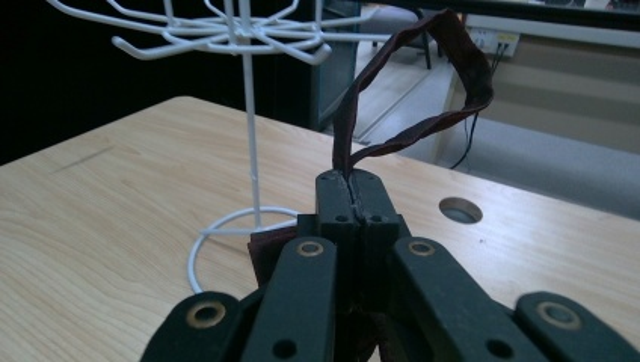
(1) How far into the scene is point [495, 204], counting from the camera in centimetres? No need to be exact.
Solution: The camera is separated from point [495, 204] by 40cm.
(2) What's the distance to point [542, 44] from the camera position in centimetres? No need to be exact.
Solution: Point [542, 44] is at a depth of 120cm.
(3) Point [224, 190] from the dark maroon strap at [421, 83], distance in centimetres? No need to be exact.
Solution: The distance of point [224, 190] from the dark maroon strap at [421, 83] is about 261cm.
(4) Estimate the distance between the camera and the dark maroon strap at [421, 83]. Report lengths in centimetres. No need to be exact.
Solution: The estimated depth of the dark maroon strap at [421, 83] from the camera is 269cm.
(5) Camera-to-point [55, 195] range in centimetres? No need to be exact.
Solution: Point [55, 195] has a depth from the camera of 39cm.
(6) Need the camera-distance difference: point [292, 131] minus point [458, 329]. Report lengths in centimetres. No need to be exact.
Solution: Depth-wise, point [292, 131] exceeds point [458, 329] by 48cm.
